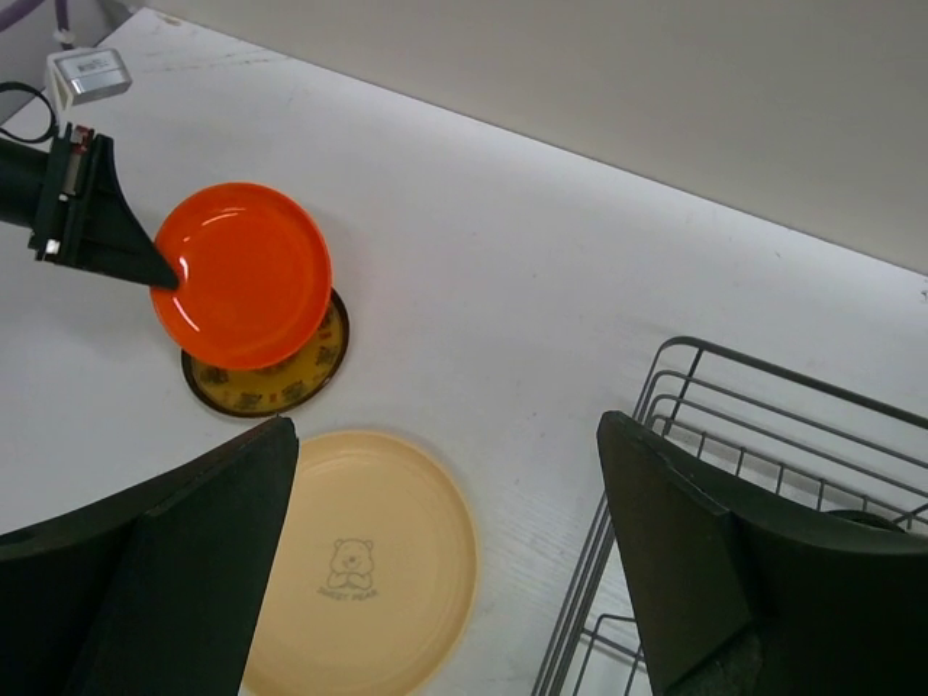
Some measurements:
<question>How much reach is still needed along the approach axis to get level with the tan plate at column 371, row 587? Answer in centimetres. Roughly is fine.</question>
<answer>6</answer>
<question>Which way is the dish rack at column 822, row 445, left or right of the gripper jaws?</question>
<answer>right</answer>
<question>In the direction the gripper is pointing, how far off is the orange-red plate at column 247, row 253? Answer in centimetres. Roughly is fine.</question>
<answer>29</answer>
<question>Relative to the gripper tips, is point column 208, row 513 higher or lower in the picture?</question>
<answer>lower</answer>
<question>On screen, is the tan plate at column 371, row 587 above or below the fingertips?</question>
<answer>below</answer>
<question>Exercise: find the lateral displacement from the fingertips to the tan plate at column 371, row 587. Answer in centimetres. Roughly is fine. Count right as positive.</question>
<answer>-6</answer>
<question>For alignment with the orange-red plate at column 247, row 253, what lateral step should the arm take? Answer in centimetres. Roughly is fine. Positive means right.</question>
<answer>-18</answer>
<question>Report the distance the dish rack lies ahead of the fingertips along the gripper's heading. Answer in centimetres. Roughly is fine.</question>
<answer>15</answer>
